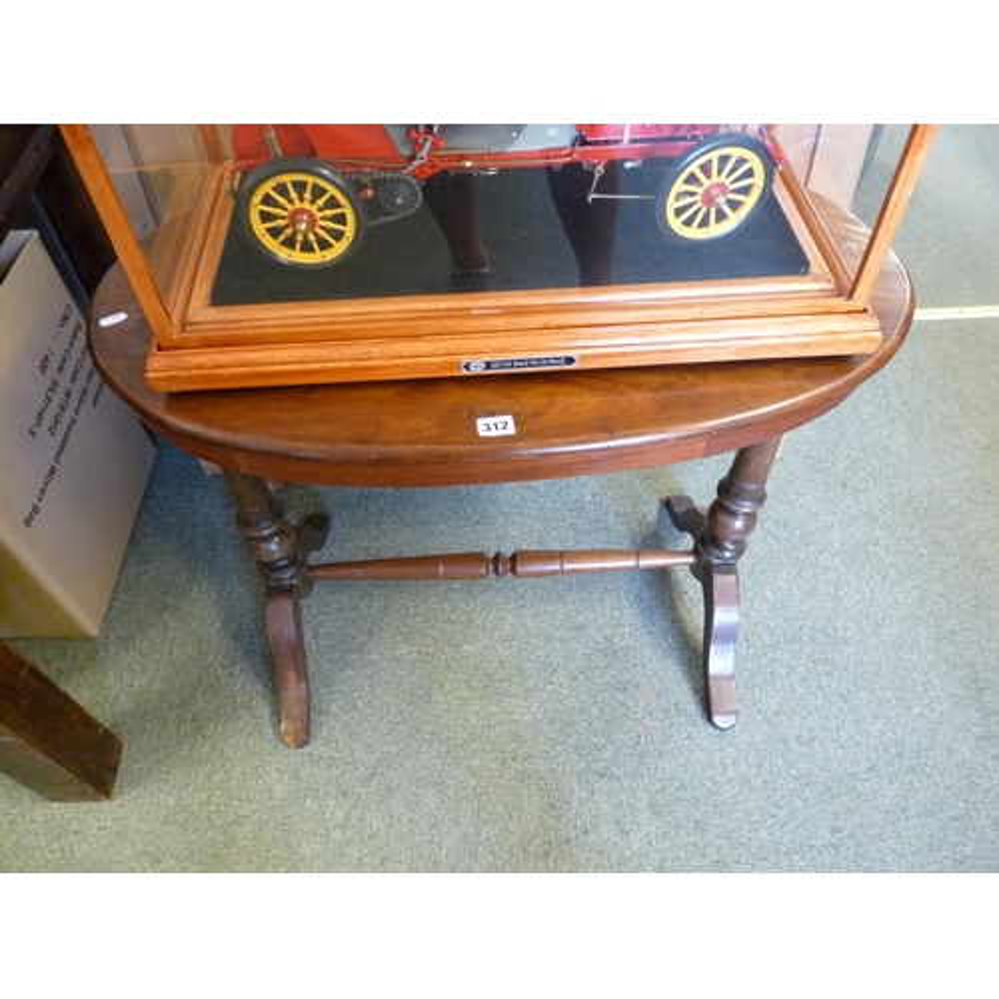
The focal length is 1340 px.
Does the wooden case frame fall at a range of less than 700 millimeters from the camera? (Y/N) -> N
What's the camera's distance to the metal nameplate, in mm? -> 1042 millimeters
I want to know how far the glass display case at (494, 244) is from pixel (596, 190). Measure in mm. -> 92 millimeters
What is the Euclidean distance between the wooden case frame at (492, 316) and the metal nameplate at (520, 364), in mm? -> 44 millimeters
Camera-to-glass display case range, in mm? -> 1034 millimeters
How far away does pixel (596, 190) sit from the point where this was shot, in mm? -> 1047 millimeters
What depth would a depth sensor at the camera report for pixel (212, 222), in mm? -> 1065 millimeters
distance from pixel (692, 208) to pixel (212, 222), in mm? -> 379 millimeters
